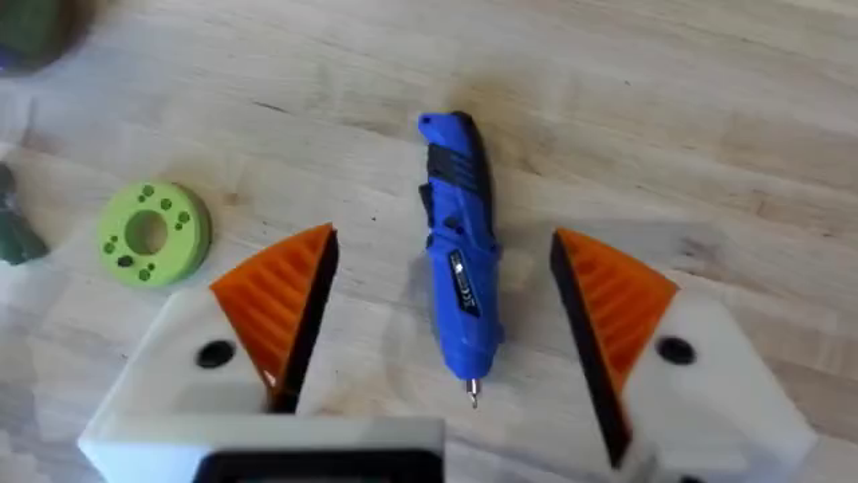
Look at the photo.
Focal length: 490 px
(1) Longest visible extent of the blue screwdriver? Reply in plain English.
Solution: About 211 mm, I think.
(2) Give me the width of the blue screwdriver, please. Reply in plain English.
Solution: It measures about 51 mm.
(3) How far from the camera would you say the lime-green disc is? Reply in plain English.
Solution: 419 mm, roughly.
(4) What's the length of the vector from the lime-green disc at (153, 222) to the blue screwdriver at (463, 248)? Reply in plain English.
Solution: ~268 mm
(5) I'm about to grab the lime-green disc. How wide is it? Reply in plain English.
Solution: Roughly 90 mm.
